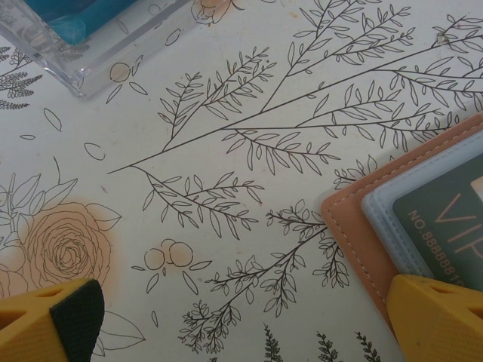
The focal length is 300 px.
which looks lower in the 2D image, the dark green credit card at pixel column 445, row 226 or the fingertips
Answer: In the 2D image, the fingertips appear lower than the dark green credit card at pixel column 445, row 226.
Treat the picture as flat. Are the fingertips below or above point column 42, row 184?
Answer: The fingertips appear below point column 42, row 184 in the picture.
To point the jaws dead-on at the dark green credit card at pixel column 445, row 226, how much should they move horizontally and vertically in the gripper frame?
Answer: You'd go 59 millimeters right and 22 millimeters up.
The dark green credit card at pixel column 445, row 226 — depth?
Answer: 87 millimeters or so.
